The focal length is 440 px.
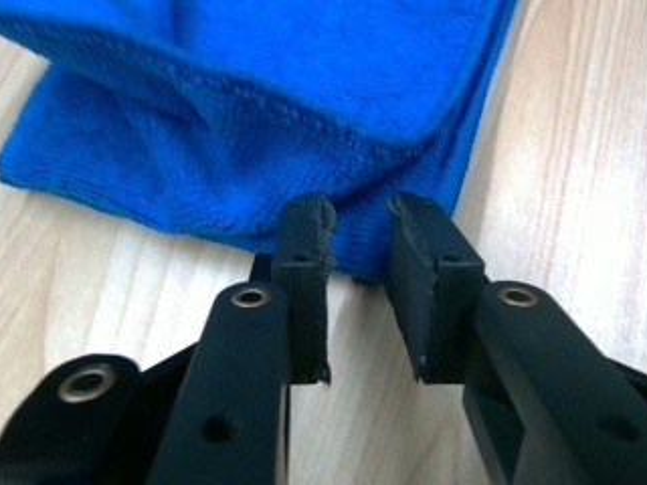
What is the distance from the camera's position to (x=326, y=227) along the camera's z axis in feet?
0.31

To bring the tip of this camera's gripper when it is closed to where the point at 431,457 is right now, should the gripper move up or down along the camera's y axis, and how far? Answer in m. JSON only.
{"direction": "down", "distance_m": 0.048}

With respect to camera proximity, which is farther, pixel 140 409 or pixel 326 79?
pixel 326 79

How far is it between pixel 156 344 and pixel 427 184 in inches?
3.45

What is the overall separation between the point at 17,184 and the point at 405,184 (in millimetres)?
127

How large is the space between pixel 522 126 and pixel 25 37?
0.13m

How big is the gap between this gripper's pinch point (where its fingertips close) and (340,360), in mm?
29

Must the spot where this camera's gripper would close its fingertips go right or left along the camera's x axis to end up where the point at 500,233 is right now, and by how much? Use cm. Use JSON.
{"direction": "right", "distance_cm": 3.6}

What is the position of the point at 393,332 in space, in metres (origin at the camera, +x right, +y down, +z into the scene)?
(0.018, 0.023, 0.113)

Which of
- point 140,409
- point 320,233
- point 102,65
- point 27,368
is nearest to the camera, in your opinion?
point 140,409

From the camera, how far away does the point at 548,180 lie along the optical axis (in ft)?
0.39

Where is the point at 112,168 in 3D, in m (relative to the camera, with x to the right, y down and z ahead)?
(-0.064, -0.022, 0.133)

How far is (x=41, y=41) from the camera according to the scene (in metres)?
0.11

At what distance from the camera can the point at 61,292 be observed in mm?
141

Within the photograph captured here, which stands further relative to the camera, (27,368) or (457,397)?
(27,368)

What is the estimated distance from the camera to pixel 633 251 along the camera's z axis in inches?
4.21

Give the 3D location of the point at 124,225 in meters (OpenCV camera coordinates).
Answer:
(-0.066, -0.006, 0.145)

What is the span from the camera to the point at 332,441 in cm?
10.6

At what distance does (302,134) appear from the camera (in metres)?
0.10

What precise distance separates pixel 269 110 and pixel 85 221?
9.1 cm

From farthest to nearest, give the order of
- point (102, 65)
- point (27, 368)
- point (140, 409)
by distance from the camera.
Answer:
1. point (27, 368)
2. point (102, 65)
3. point (140, 409)

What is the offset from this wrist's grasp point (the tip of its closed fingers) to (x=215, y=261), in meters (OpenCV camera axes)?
(-0.043, 0.004, 0.021)

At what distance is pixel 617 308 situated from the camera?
0.338 feet

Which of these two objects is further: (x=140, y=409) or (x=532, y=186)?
(x=532, y=186)

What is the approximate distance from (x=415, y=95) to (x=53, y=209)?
5.09 inches

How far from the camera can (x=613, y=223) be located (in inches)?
4.34
